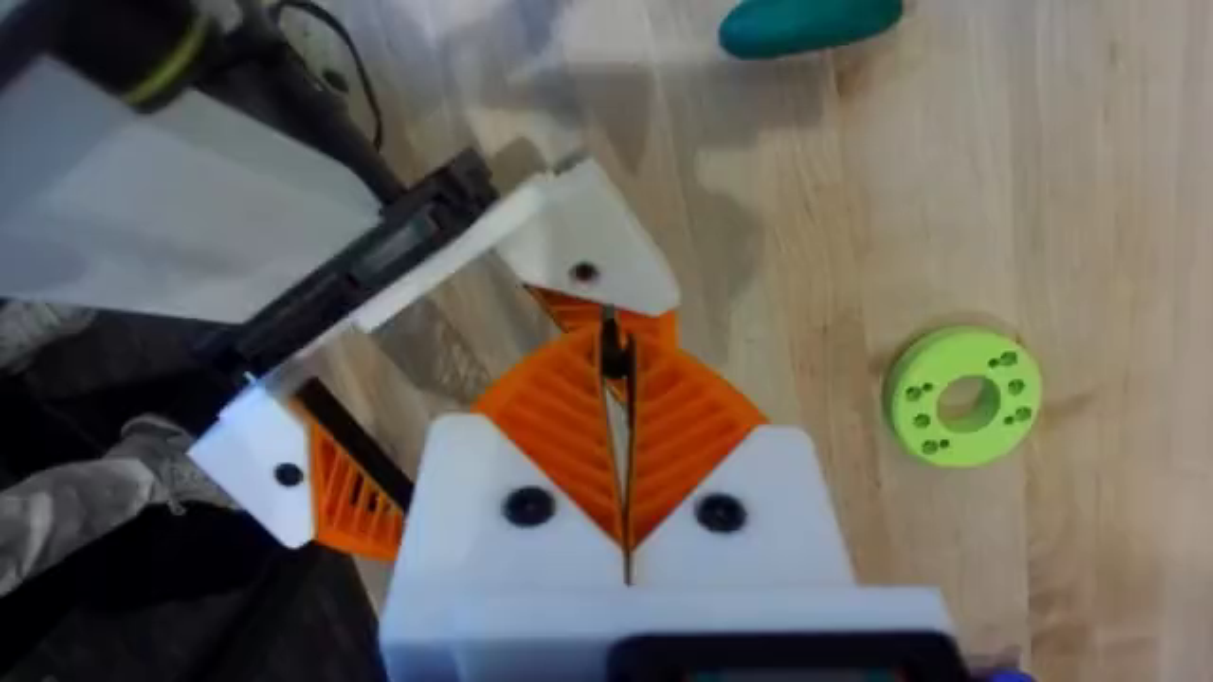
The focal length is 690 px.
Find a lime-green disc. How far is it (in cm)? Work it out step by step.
Location: (961, 353)
Opposite edges: (884, 397), (1041, 397)
Size in the image = 1041 - 884 = 157 px
Real size ≈ 9.1 cm
Depth = focal length · real size / size in the image = 690 · 9.1 / 157 = 40.0 cm
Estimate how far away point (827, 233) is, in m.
0.399
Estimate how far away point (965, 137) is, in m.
0.382
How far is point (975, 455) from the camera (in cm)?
42.3
